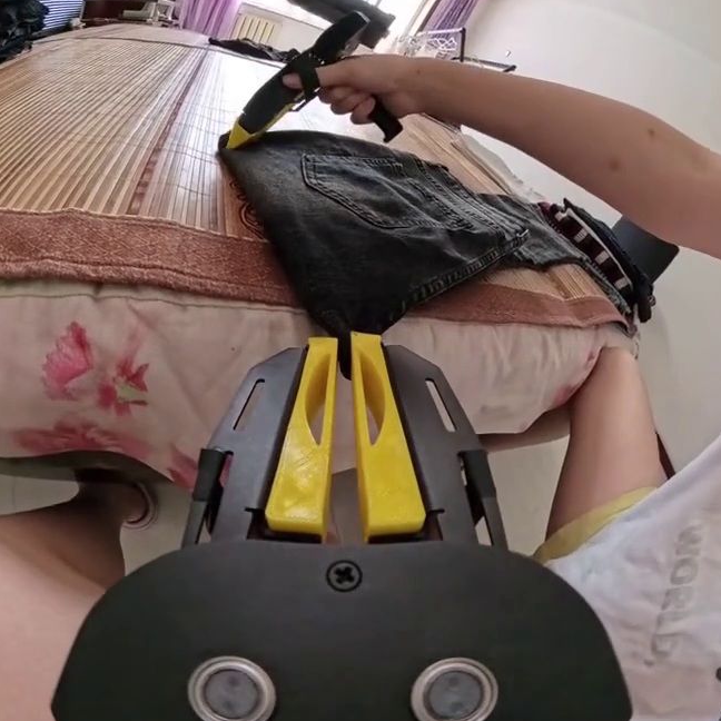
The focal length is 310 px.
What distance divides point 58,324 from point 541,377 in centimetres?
70.6

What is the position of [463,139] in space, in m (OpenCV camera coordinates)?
(0.528, -1.075, 1.273)

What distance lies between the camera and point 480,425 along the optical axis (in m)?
0.53

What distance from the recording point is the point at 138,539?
2.220 ft

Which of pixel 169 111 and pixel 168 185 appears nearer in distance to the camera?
pixel 168 185

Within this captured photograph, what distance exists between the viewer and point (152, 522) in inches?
27.94

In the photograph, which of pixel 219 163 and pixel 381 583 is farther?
pixel 219 163

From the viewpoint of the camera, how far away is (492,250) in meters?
0.47

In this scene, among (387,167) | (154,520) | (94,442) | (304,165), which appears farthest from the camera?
(154,520)

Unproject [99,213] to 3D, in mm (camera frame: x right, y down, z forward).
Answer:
(-250, -138, 215)

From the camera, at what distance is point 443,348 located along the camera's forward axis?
397 mm

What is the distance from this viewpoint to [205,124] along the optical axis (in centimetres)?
41.6

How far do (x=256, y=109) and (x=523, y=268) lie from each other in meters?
0.65

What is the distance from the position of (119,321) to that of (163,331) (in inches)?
1.46

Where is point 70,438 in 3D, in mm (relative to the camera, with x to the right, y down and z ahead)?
(-307, 91, 242)

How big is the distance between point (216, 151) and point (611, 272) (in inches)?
53.80

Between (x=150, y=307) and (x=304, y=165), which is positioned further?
(x=304, y=165)

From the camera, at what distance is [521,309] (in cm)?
51.9

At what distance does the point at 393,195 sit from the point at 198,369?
1.161ft

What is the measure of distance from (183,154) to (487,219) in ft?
1.74

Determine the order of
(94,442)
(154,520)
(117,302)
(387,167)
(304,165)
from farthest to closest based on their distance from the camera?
(154,520), (387,167), (304,165), (94,442), (117,302)

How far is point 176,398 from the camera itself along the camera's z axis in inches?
9.38

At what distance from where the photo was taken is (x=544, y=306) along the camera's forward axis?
58.1 centimetres
